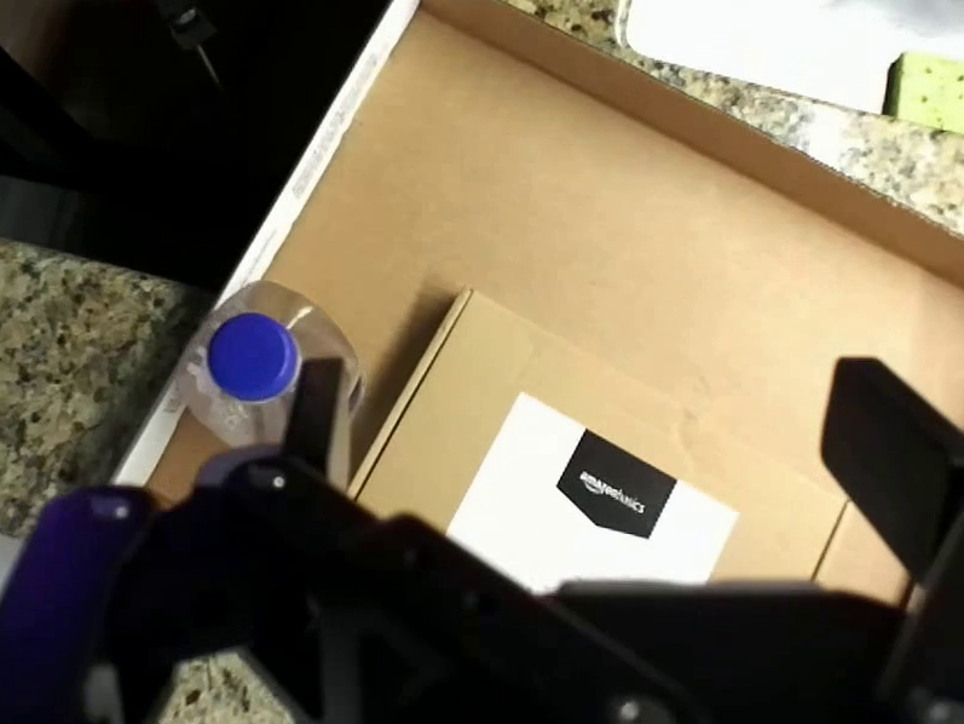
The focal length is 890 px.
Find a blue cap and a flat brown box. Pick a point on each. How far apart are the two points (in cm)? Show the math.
Blue cap: pixel (253, 357), depth ≈ 30.2 cm
Flat brown box: pixel (433, 431), depth ≈ 45.3 cm
Offset across the image ≈ 7.7 cm
Depth offset = 45.3 − 30.2 = 15.1 cm
Total distance = √(offset across the image² + depth offset²) = √(7.7² + 15.1²) = 16.9 cm
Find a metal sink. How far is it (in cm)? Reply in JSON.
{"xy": [773, 6], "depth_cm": 53.8}
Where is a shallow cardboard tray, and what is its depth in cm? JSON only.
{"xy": [531, 138], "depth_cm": 51.2}
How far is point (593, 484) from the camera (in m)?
0.454
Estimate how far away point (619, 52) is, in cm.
52.6
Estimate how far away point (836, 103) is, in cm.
52.8
